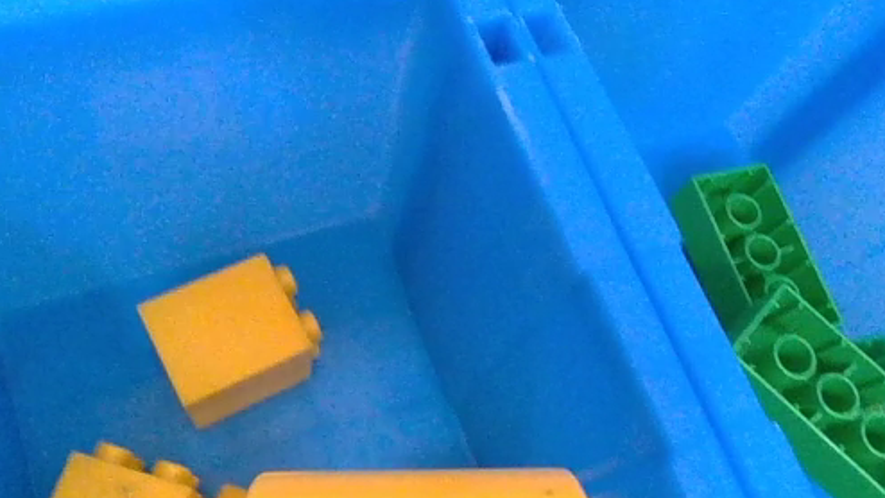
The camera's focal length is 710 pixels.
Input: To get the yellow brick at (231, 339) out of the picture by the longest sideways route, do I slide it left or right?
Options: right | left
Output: right
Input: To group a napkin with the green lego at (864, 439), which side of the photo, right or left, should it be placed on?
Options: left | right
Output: right
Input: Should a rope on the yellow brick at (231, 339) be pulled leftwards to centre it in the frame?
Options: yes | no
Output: no
